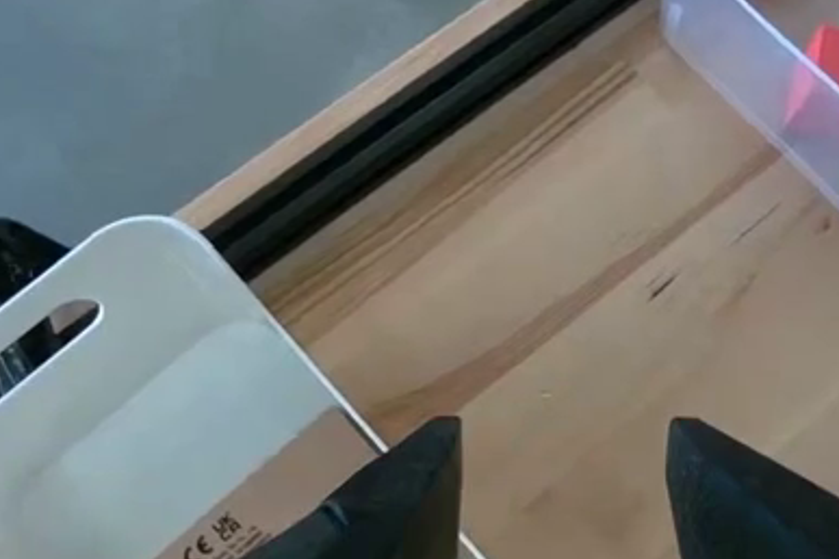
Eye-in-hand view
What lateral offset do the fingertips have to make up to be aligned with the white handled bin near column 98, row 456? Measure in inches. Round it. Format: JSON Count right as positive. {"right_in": -7}
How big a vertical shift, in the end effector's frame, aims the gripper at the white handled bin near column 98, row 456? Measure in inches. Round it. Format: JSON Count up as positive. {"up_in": -3}
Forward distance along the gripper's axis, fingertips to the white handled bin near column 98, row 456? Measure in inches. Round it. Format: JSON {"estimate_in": 5}
